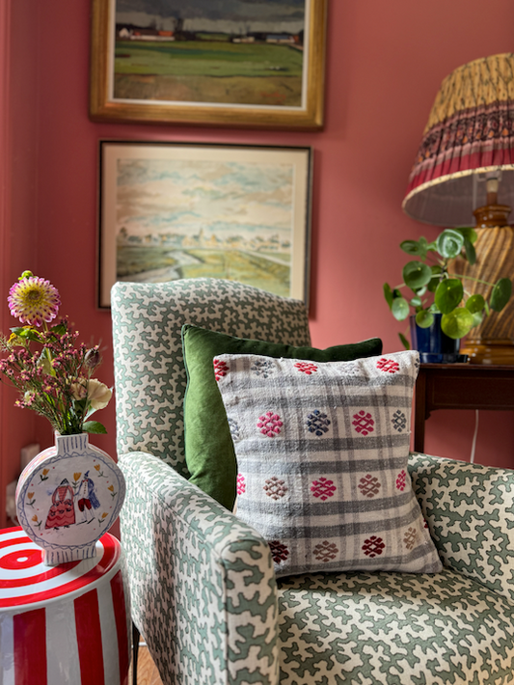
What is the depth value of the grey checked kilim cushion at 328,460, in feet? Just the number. 4.4
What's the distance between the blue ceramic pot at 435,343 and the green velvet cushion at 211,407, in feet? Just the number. 2.8
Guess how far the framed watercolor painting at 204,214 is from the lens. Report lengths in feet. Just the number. 8.0
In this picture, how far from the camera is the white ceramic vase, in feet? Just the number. 4.3
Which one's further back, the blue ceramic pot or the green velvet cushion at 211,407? blue ceramic pot
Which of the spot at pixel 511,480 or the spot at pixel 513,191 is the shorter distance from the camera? spot at pixel 511,480
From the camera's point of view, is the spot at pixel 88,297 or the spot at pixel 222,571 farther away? spot at pixel 88,297
